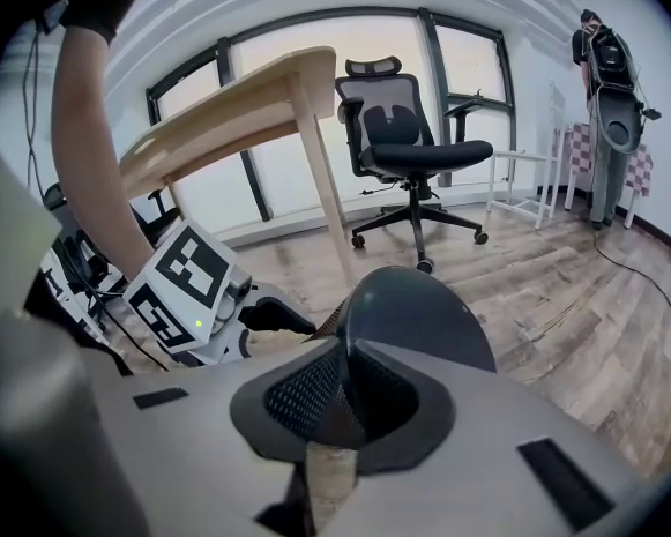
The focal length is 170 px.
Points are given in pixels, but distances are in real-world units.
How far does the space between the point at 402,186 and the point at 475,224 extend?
40.9 cm

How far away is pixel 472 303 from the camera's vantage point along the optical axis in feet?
1.509

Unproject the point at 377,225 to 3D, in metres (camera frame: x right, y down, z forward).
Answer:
(0.210, -0.217, 0.851)

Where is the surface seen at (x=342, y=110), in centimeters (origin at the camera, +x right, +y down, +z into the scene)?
(1.5, -55.8, 48.3)

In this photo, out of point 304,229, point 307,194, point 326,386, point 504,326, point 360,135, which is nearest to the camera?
point 326,386

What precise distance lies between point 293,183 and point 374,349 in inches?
60.65

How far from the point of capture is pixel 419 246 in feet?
2.054

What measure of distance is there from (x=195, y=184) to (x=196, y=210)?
26.9cm

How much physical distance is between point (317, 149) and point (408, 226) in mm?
742

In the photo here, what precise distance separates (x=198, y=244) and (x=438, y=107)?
1801mm

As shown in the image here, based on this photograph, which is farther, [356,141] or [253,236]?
[253,236]

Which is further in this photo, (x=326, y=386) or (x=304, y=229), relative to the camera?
(x=304, y=229)

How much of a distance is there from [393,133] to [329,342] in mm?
1085

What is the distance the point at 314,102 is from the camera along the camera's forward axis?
1.867 feet

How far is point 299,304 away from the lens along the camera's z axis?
0.658 m

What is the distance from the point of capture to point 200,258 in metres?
0.127

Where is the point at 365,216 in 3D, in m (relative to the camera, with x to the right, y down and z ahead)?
(0.215, -0.376, 1.214)

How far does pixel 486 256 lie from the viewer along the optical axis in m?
0.605

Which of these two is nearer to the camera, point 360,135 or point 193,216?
point 360,135

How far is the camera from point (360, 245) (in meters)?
0.896

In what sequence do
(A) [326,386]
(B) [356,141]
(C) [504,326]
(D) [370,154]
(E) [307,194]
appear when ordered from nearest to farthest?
(A) [326,386]
(C) [504,326]
(D) [370,154]
(B) [356,141]
(E) [307,194]

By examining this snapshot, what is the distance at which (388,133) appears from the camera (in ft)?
2.560

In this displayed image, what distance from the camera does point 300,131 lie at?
1.374 ft
